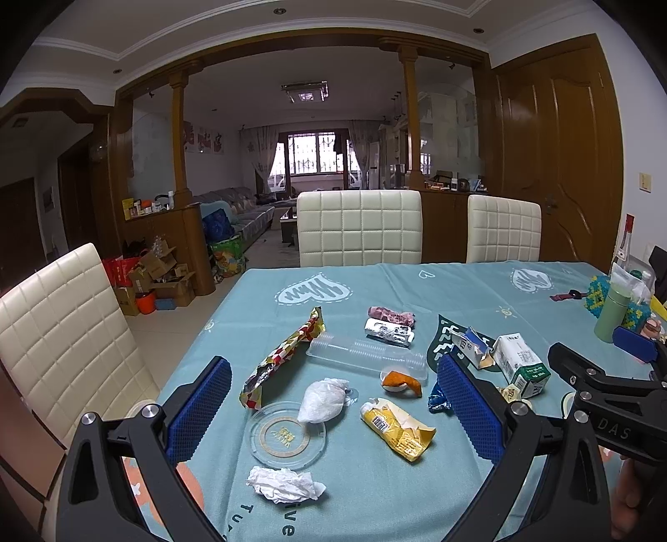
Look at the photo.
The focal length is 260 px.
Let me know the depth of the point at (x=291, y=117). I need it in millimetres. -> About 4553 mm
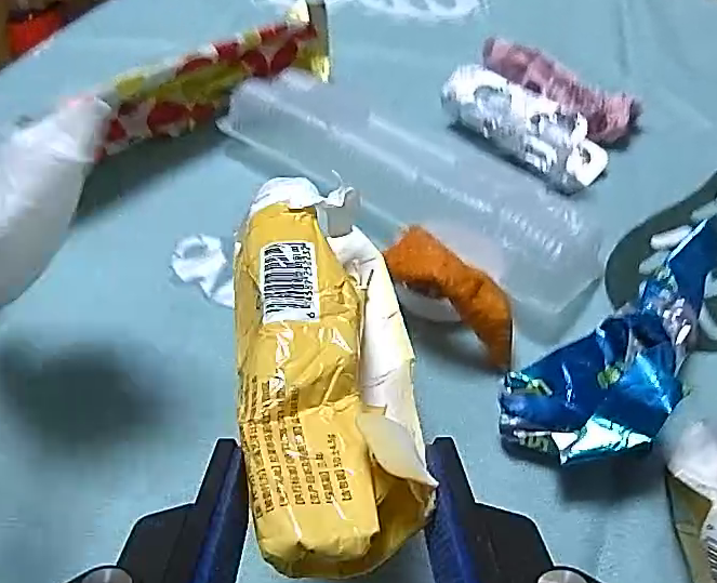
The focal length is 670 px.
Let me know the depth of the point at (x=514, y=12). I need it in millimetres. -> About 427 mm
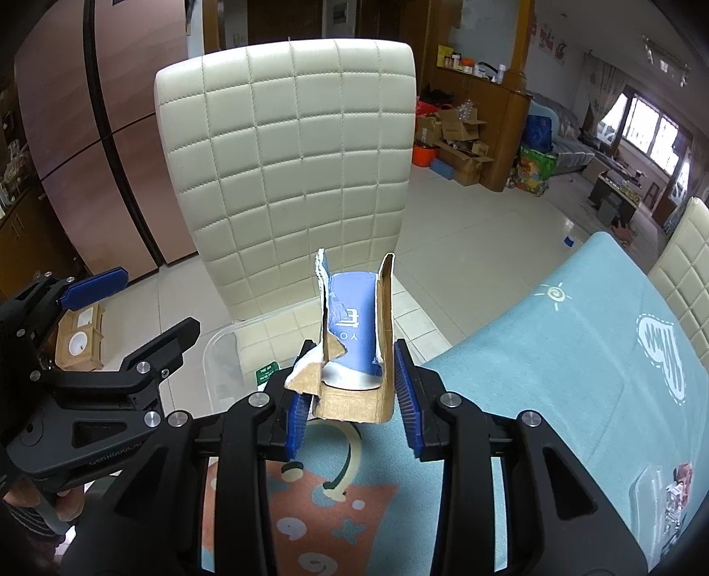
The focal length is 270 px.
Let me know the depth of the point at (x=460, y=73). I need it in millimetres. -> About 1606 mm
